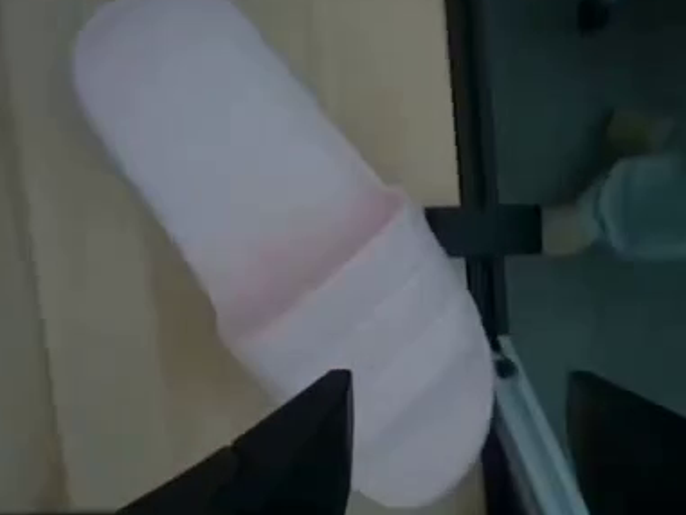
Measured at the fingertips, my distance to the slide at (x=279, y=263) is 0.161 m.
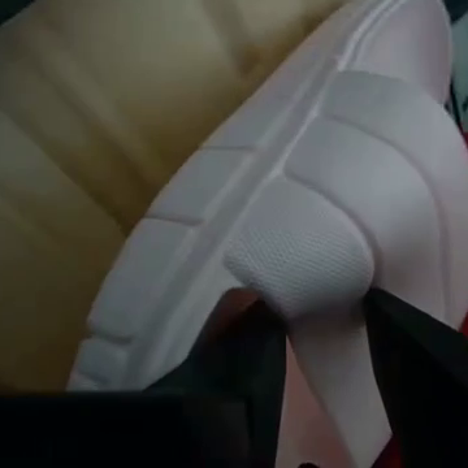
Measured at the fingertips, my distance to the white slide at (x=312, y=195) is 0.033 m.
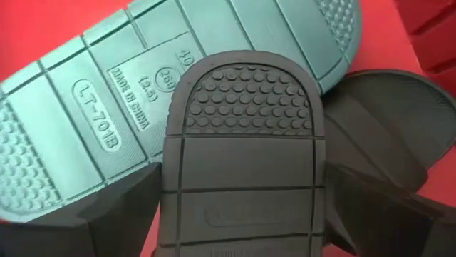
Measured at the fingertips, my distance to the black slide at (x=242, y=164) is 0.009 m.
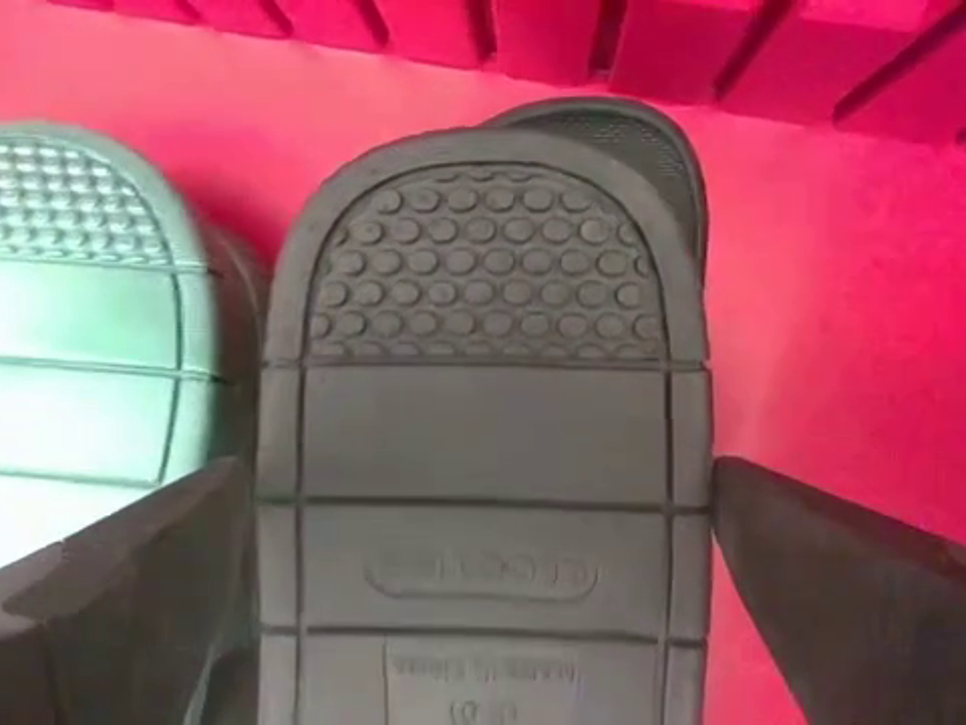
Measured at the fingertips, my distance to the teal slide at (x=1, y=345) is 0.117 m.
